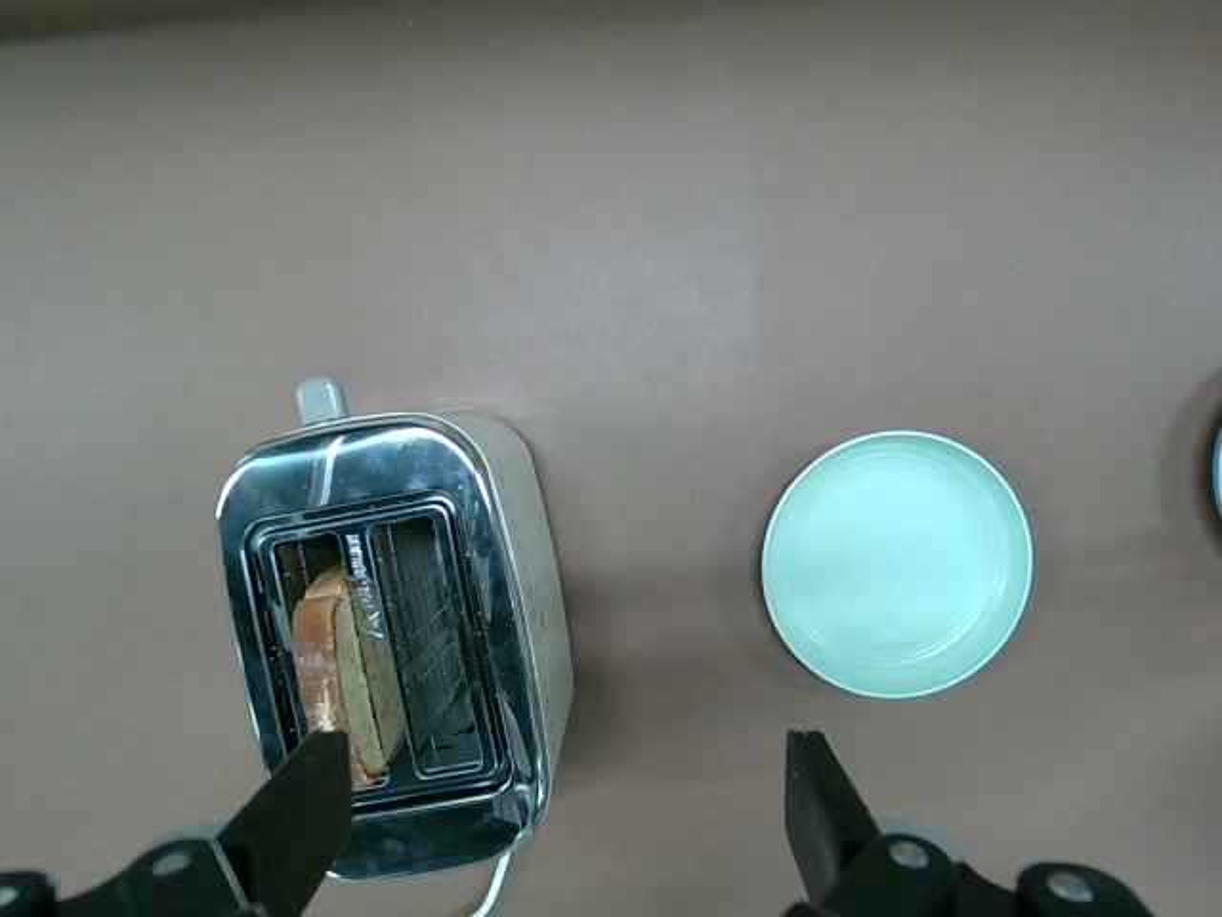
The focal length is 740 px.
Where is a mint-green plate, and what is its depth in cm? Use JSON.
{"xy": [896, 562], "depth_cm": 55.6}
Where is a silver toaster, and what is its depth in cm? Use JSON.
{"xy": [392, 640], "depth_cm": 40.1}
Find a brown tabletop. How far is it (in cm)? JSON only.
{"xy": [631, 228], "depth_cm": 54.9}
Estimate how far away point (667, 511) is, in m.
0.56
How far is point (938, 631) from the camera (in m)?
0.56
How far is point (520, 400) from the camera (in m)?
0.56
